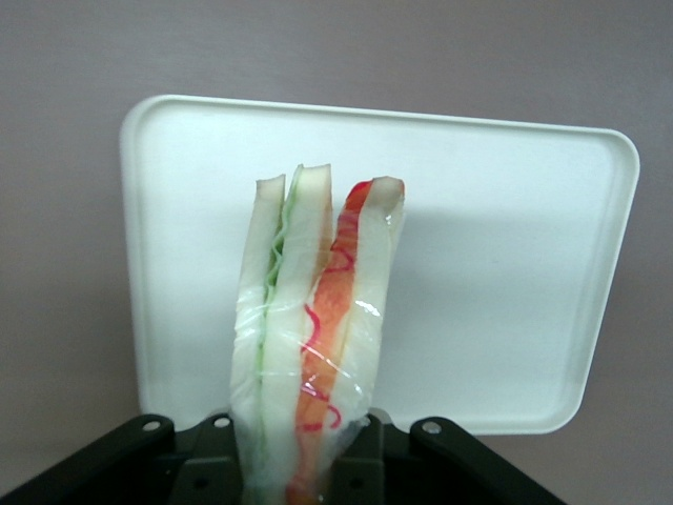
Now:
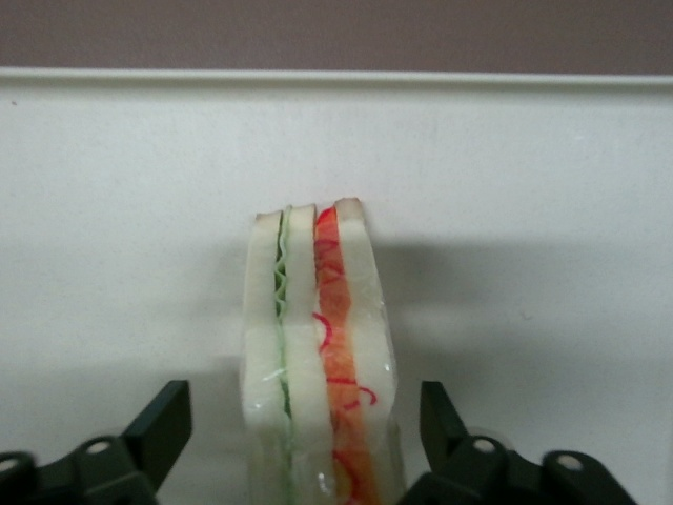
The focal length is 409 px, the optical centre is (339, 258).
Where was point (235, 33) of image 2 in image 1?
[344, 80]
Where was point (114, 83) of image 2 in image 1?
[270, 106]
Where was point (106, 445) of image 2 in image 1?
on the gripper
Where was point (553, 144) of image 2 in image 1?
[522, 160]
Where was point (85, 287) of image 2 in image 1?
[241, 227]
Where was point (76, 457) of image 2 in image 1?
on the gripper
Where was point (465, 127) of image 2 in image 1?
[473, 146]
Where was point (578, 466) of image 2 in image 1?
on the gripper
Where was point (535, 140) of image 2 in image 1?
[512, 157]
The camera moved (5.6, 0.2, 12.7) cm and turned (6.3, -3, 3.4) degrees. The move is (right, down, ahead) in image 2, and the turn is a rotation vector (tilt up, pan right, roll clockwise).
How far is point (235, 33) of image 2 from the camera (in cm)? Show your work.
Same point in image 1: (344, 80)
Lens distortion: small
Without the rotation = (344, 80) rotated by (-6.3, 3, -3.4) degrees = (356, 130)
Disparity in x = 356 - 235 = 121 px
Pixels from centre = 356 - 339 = 17 px
Depth = (focal length · move right - pixels from centre · move ahead) / disparity = (409 · 5.6 - 17 · 12.7) / 121 = (2290.4 - 215.9) / 121 = 2074.5 / 121 = 17.1 cm
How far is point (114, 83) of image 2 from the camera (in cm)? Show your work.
Same point in image 1: (270, 106)
Lens distortion: small
Without the rotation = (270, 106) rotated by (-6.3, 3, -3.4) degrees = (287, 160)
Disparity in x = 287 - 114 = 173 px
Pixels from centre = 287 - 339 = -52 px
Depth = (focal length · move right - pixels from centre · move ahead) / disparity = (409 · 5.6 - (-52) · 12.7) / 173 = (2290.4 - (-660.4)) / 173 = 2950.8 / 173 = 17.1 cm
